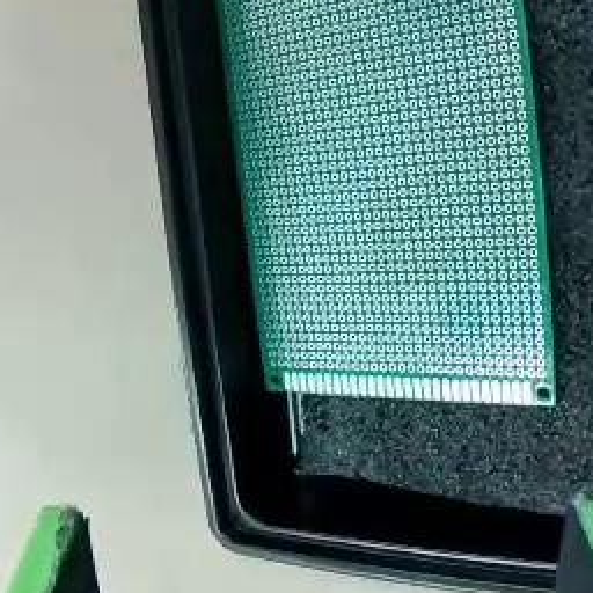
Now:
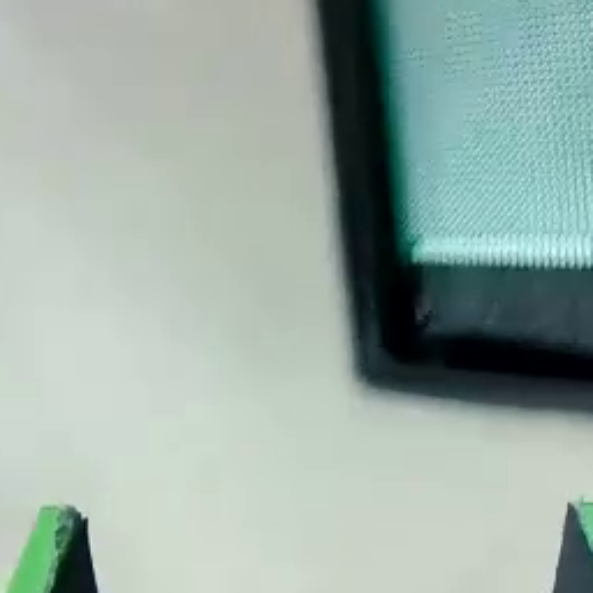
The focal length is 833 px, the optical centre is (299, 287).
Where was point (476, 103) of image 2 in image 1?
[345, 210]
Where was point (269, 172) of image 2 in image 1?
[118, 281]
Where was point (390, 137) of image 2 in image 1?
[247, 250]
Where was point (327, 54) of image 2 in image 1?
[169, 155]
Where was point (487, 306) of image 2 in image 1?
[365, 445]
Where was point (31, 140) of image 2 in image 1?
out of view
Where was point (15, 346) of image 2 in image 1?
out of view
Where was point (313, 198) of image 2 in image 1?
[167, 312]
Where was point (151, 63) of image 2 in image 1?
out of view
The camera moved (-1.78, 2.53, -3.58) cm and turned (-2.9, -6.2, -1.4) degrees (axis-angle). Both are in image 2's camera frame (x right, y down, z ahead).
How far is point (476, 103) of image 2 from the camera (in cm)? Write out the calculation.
Match in image 1: (345, 210)
Lens distortion: too large to triangulate
Estimated depth: about 23.6 cm
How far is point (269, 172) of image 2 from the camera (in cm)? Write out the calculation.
Match in image 1: (118, 281)
Lens distortion: small
Without the rotation = (118, 281) rotated by (2.9, 6.2, 1.4) degrees = (211, 236)
Shift in y = 236 - 172 = 64 px
Pixels from centre = 236 - 287 = -51 px
Depth = (focal length * move down - pixels from centre * move ahead) / shift = (833 * 2.53 - (-51) * (-3.58)) / 64 = (2107.49 - 182.58) / 64 = 1924.91 / 64 = 30.1 cm
